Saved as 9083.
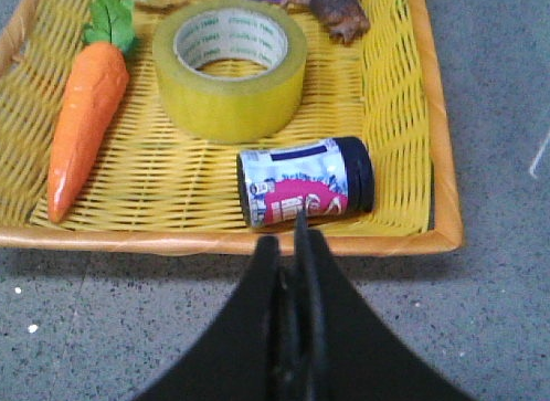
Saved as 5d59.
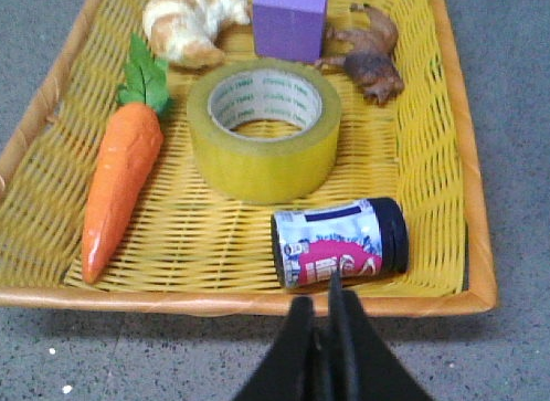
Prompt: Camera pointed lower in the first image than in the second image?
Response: Yes.

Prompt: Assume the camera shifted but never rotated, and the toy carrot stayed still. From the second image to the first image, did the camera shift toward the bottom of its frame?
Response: Yes.

